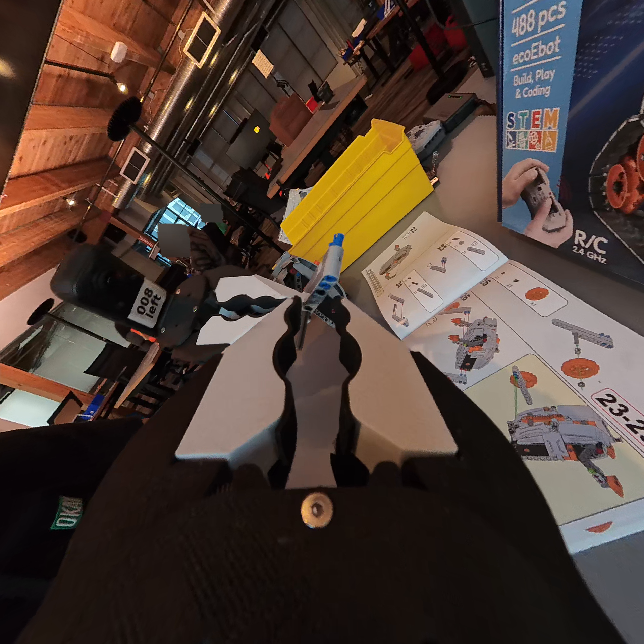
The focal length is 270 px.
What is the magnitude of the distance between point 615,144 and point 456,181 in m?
0.271

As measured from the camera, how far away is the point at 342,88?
1.706 m

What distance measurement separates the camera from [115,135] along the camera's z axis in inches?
88.73

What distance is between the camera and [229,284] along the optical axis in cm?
23.2

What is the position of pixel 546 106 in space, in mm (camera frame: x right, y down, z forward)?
(136, -130, 163)

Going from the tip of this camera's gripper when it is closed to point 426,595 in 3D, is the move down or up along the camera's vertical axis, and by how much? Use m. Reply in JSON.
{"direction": "down", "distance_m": 0.054}

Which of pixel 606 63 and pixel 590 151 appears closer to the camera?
pixel 606 63

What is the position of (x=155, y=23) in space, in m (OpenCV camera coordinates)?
(-2.818, -5.058, 4.581)

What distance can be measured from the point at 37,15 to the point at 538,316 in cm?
331.2

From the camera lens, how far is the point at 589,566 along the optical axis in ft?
0.421

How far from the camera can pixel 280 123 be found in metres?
2.392

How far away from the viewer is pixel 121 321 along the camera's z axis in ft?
0.736

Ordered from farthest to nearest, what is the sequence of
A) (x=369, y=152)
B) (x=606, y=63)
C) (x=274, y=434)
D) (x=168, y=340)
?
(x=369, y=152) > (x=168, y=340) > (x=606, y=63) > (x=274, y=434)

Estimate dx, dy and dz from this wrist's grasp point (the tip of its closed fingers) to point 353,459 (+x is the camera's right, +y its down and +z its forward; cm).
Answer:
(3.1, 14.3, 10.3)

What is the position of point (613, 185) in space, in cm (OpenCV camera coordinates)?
(15.6, -7.3, 14.5)

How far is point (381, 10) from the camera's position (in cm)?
343.5

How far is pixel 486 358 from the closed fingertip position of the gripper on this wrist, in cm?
14.9

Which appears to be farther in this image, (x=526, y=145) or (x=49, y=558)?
(x=49, y=558)

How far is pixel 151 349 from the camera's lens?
2.876 metres

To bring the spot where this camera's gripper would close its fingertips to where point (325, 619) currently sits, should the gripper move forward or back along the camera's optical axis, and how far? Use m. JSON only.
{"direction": "back", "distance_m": 0.115}

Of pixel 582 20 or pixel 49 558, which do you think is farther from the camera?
pixel 49 558

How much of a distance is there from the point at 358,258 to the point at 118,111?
2770 millimetres

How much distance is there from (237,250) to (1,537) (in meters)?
3.736

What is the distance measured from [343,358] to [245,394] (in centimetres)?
4.4

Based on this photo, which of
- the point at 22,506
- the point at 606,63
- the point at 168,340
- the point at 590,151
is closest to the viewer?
the point at 606,63

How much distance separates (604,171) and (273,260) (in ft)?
13.019

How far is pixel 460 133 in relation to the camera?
0.449 m
